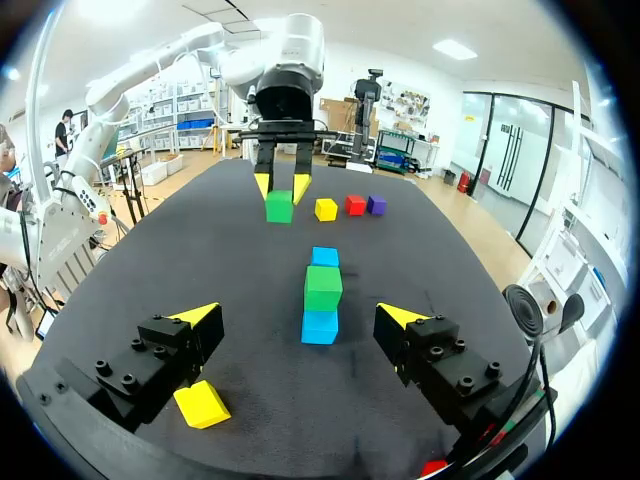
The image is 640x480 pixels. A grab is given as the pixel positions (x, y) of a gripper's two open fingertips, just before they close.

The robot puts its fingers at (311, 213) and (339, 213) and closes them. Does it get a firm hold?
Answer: Yes

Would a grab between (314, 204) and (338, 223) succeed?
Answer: Yes

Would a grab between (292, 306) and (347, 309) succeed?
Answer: Yes

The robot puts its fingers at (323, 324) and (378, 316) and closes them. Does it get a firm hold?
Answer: No

